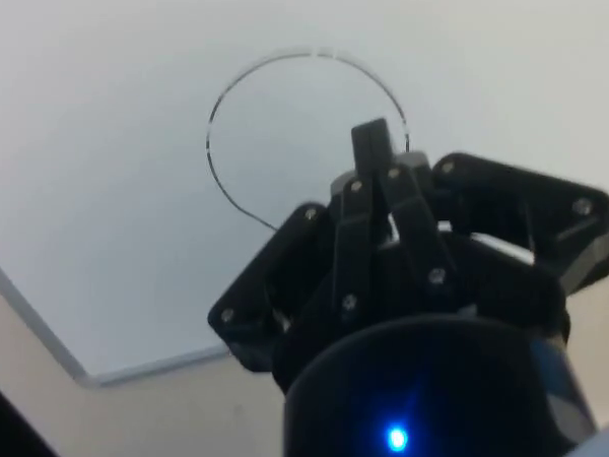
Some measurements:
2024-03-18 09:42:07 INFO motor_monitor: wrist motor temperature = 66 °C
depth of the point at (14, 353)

About 0.608 m from the camera.

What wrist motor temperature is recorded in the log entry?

The recorded wrist motor temperature is 66 °C.

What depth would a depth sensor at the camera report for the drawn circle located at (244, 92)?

0.444 m from the camera.

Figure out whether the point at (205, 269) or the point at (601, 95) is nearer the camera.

The nearer one is the point at (601, 95).

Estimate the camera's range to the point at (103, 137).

0.468 m or so.

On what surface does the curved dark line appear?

The curved dark line is on a white board.

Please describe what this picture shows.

The picture shows a black robotic gripper with a glowing blue light in front of a white board that bears a thin, dark circular outline.

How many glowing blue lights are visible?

One blue light

